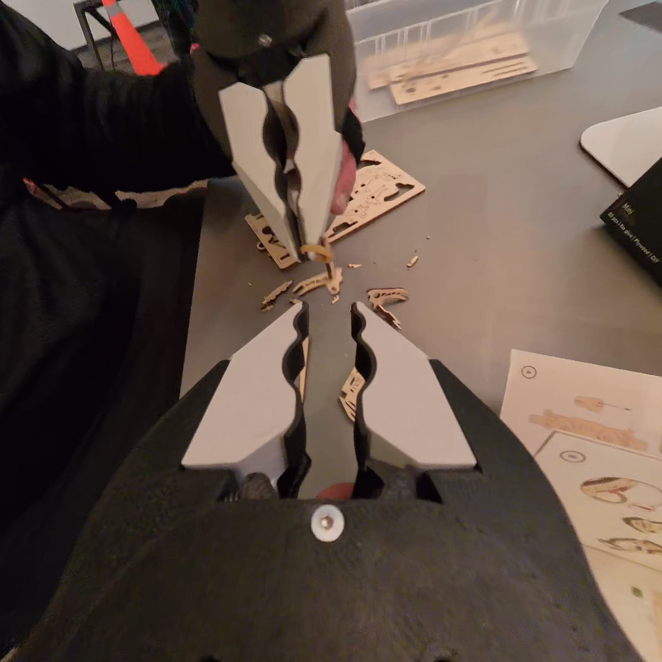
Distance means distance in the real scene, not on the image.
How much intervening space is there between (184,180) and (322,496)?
0.348m

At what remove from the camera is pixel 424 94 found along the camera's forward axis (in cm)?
33.8

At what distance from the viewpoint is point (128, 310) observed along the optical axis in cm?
27.3

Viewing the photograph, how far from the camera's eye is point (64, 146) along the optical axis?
286 mm

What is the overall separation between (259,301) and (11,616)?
28.7 centimetres

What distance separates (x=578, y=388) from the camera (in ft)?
0.446

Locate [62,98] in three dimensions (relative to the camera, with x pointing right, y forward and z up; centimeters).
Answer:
(-25.6, 26.4, 22.1)

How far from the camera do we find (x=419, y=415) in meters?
0.075

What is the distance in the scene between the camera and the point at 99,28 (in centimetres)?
323.0

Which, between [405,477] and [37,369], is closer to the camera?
[405,477]

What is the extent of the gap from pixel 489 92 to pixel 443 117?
6.8 centimetres

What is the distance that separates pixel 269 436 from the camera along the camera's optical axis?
0.224 feet

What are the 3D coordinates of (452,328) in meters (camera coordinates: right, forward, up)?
(0.089, 0.204, 0.002)

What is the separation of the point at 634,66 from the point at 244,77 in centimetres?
44.4

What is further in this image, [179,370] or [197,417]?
[179,370]

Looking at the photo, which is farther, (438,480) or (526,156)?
(526,156)

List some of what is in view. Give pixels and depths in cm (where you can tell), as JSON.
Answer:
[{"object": "band", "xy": [317, 252]}, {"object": "black box", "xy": [637, 222], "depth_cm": 19.1}, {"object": "cut-out plywood sheet", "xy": [383, 193], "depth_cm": 28.0}, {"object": "grey table", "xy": [483, 250], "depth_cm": 23.0}]

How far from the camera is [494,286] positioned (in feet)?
0.699
